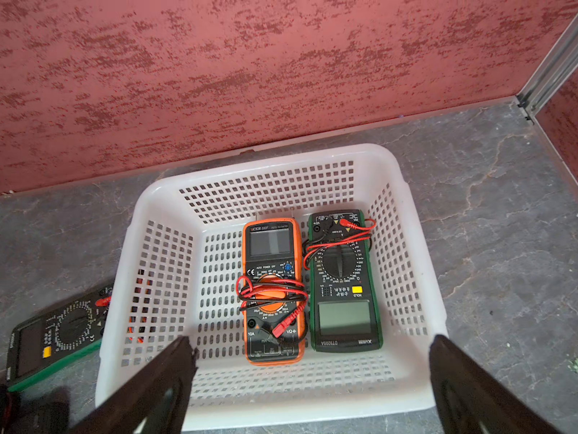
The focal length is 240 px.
How far must the end effector move forward until its tips are level with the white perforated plastic basket at 144,211? (Unit: centimeters) Just the number.

23.3

Test item: indicate whether the white perforated plastic basket at 144,211 is located left or right of the gripper.

left

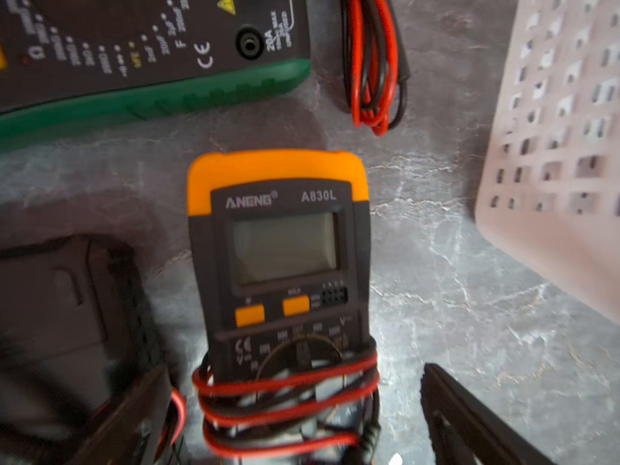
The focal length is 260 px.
How far must the end effector move forward until its tips are level with the small ANENG multimeter at 278,241? (Unit: centimeters) Just the number.

2.1

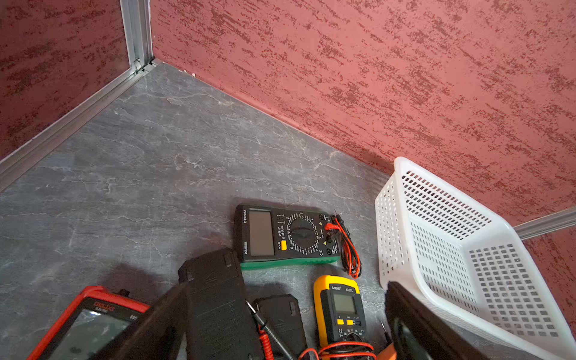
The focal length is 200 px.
How far must the end effector move forward until its tips are level with the black face-down multimeter at 215,296? (Unit: centimeters) Just the number.

7.5

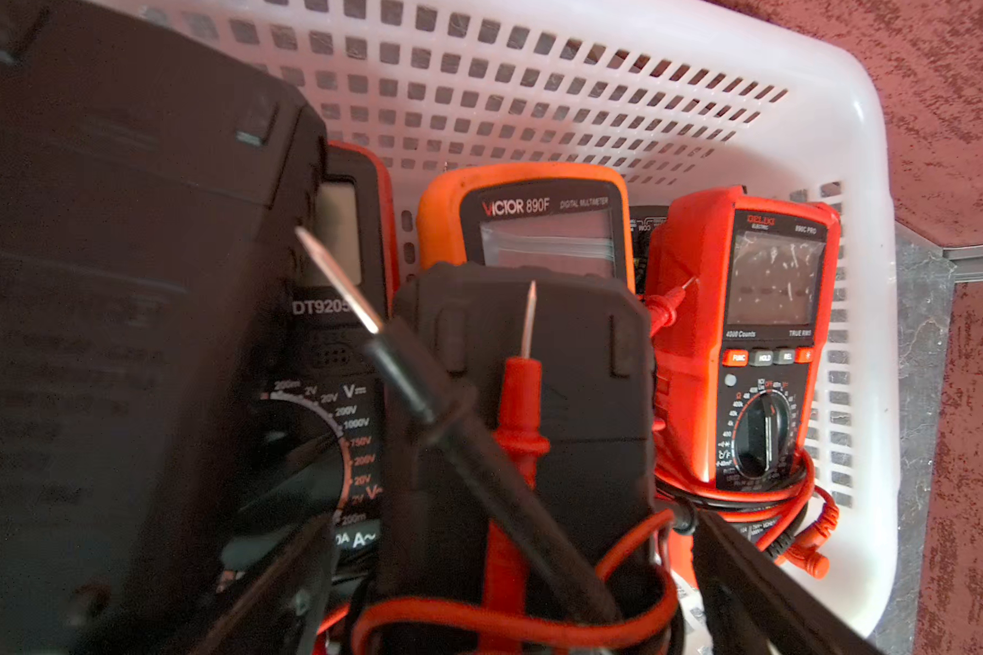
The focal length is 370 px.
How far must the end effector move forward until its tips are level with the basket at 815,111? (Unit: centimeters) Just the number.

14.5

